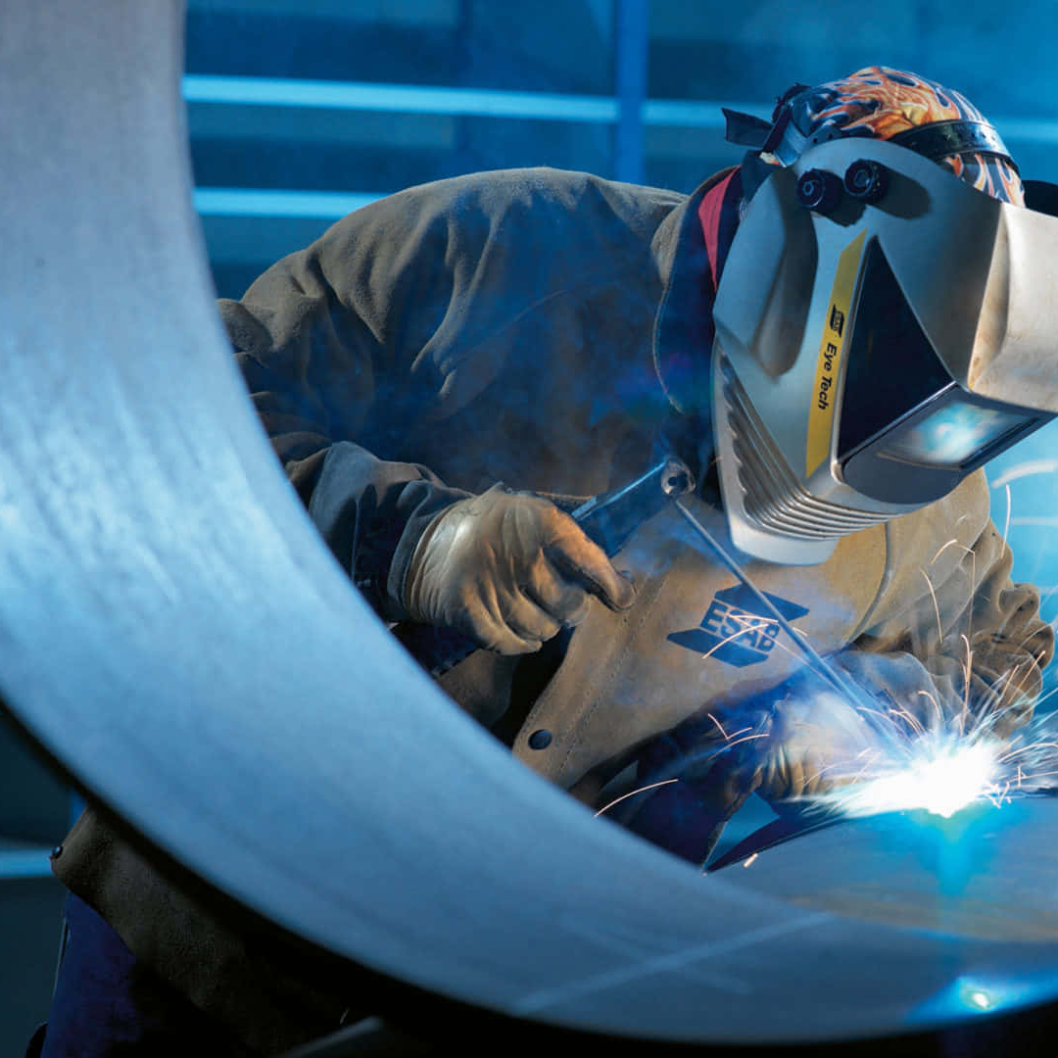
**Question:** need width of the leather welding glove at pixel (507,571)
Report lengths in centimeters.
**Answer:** 14.6 centimeters or so.

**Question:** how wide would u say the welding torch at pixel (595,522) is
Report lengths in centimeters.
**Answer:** I'd estimate 3.7 centimeters.

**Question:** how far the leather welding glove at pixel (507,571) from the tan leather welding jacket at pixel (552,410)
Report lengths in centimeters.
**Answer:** Best guess: 17.5 centimeters.

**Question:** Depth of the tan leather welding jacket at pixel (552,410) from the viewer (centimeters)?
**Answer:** Roughly 124.8 centimeters from the viewpoint.

